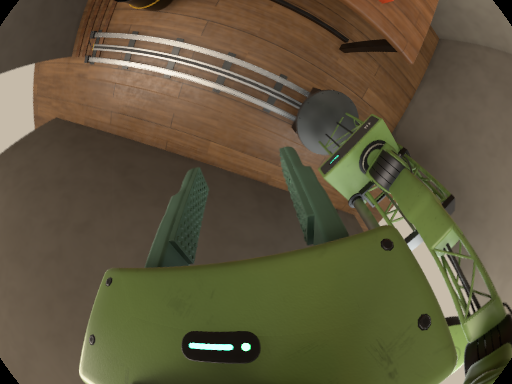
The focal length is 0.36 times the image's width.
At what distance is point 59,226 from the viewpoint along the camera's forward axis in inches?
21.25

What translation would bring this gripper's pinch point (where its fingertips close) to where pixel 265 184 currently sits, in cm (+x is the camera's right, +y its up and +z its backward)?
(10.1, 4.9, -158.9)

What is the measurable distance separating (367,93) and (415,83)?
2.219 feet

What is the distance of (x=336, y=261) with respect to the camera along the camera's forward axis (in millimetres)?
42

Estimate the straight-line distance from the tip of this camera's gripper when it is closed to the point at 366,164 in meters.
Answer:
0.724

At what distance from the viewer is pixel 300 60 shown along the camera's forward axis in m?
1.093

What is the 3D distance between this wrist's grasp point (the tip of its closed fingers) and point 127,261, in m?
0.849

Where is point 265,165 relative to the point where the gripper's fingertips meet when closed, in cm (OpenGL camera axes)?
(9.6, 21.5, -148.8)

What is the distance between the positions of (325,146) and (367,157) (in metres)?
0.521

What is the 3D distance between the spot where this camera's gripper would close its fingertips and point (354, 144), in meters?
0.657

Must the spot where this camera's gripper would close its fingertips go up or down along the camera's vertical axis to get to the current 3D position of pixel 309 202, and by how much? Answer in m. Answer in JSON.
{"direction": "down", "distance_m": 0.026}

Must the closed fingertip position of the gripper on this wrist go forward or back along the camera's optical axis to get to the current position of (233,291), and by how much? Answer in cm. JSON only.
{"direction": "back", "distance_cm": 10.3}

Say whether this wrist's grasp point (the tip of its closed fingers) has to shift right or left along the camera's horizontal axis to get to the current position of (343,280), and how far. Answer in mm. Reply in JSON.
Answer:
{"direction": "right", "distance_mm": 32}

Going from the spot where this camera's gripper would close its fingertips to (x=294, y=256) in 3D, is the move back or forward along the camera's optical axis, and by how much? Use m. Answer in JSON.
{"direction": "back", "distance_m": 0.098}

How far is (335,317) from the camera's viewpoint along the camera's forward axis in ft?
0.101

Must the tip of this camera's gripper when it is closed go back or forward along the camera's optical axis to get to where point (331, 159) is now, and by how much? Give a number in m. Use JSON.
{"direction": "forward", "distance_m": 0.575}

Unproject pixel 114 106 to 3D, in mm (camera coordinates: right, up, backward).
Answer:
(-1235, 746, -1147)

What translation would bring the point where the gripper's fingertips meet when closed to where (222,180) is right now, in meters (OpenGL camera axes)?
(-0.263, 0.072, -1.341)

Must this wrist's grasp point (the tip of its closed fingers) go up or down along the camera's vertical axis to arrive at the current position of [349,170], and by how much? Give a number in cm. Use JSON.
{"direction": "up", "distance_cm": 6.8}

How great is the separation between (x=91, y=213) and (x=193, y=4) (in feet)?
4.989
